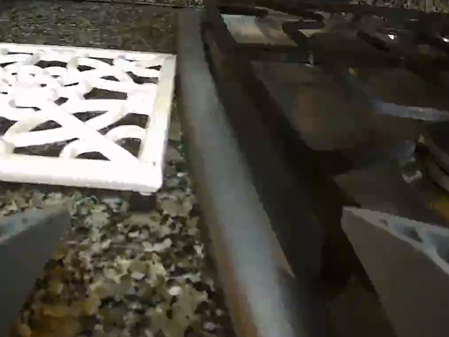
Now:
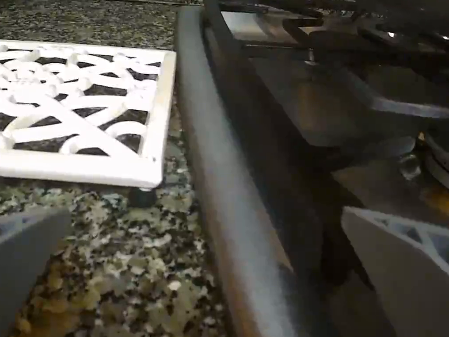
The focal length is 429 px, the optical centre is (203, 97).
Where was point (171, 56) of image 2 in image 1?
[172, 59]
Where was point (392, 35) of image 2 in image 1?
[392, 37]
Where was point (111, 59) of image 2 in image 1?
[111, 63]
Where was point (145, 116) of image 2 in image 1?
[145, 120]
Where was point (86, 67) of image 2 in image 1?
[87, 71]
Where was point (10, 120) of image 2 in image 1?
[11, 124]
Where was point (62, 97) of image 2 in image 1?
[62, 100]
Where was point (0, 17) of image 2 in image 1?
[0, 20]
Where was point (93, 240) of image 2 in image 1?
[94, 244]
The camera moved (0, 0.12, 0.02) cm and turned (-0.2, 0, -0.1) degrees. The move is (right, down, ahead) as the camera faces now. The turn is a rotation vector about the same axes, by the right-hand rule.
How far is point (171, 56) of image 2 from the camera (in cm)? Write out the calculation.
In image 1: (172, 59)
Lens distortion: small
With the camera's turn undone = (172, 59) rotated by (0.2, 0, 0.1) degrees = (172, 57)
Disparity in x = 172 - 171 = 1 px, too small to triangulate
Estimated depth ≈ 31.6 cm
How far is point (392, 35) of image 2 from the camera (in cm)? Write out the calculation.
In image 1: (392, 37)
Lens distortion: small
With the camera's turn undone = (392, 37) rotated by (0.2, 0, 0.1) degrees = (392, 36)
Disparity in y = 36 - 35 = 1 px, too small to triangulate
Estimated depth ≈ 40.3 cm
